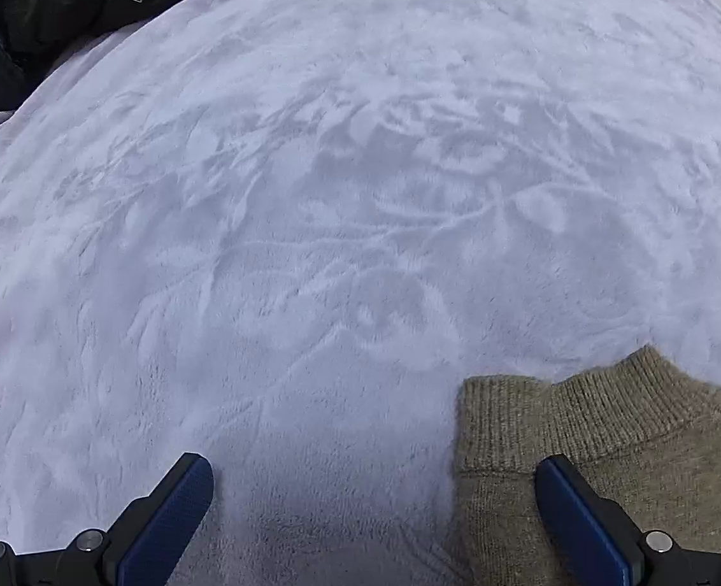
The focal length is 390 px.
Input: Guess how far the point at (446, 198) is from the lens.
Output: Around 0.154 metres.
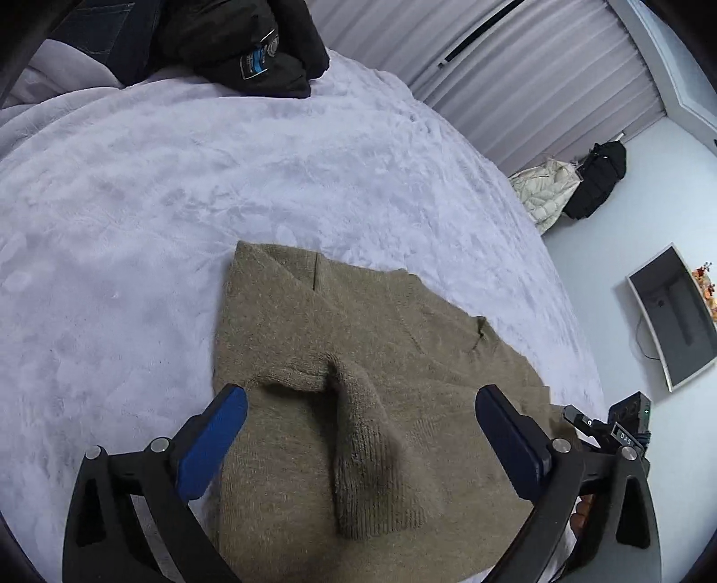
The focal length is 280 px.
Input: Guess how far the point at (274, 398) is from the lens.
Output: Around 0.146 metres.
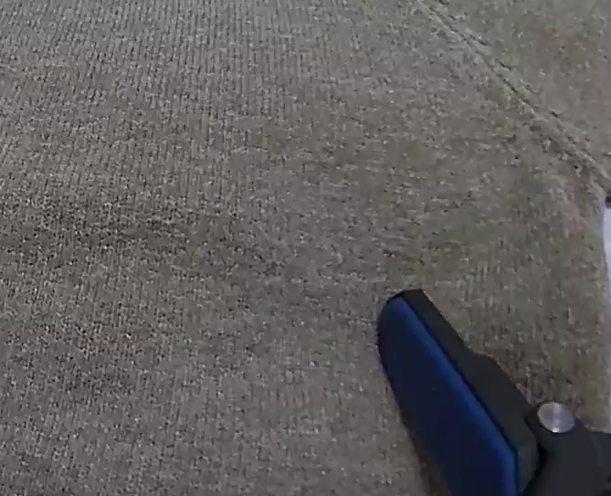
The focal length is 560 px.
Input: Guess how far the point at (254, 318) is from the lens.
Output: Around 0.102 metres.
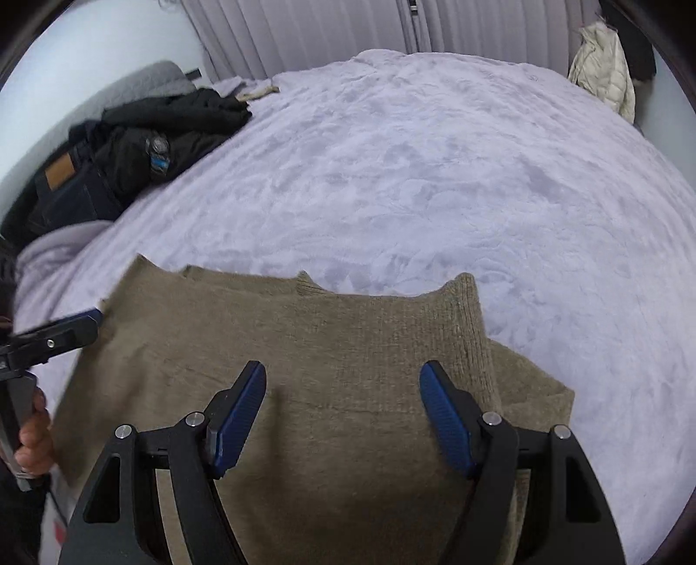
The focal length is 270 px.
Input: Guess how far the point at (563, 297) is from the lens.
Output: Around 0.132 metres.
